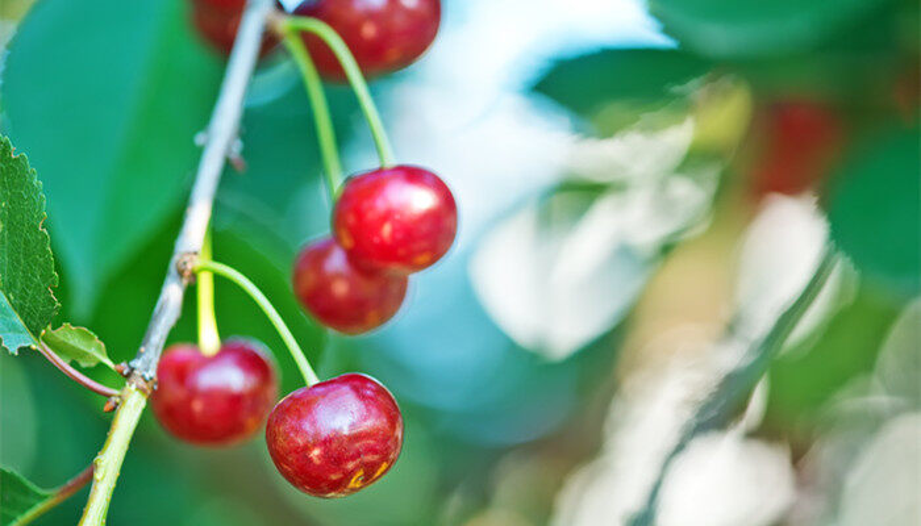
The segment joining the cherry at (336, 435) and the cherry stem at (317, 109) has a length of 7 cm.
The spot at pixel (763, 80) is more remote from the camera than the spot at pixel (812, 7) by 5 cm.
Along the camera's viewing axis, the cherry stem at (317, 109) is 25 cm out.
As far as I can tell, the cherry at (336, 435) is 20 cm from the camera.
Looking through the camera, the spot at pixel (846, 291) is about 34 cm away.
The spot at pixel (353, 399) is at a depth of 20 cm.
A straight line from the spot at pixel (812, 7) to the spot at pixel (353, 399) would be 12 cm long.
